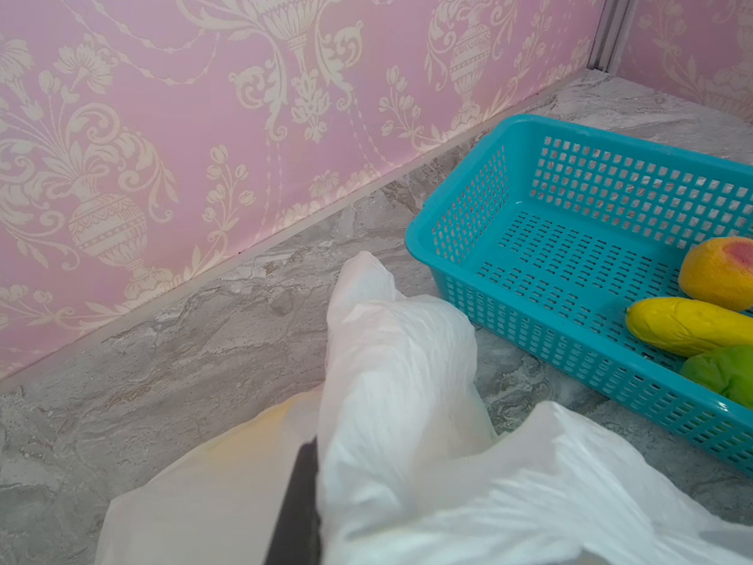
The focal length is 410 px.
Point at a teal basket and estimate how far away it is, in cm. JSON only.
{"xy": [556, 231], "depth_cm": 52.8}
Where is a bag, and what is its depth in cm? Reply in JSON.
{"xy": [544, 508], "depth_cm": 7.8}
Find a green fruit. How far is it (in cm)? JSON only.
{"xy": [747, 374], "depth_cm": 31.9}
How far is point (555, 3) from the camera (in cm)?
68.0
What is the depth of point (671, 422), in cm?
33.9
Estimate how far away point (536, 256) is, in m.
0.51
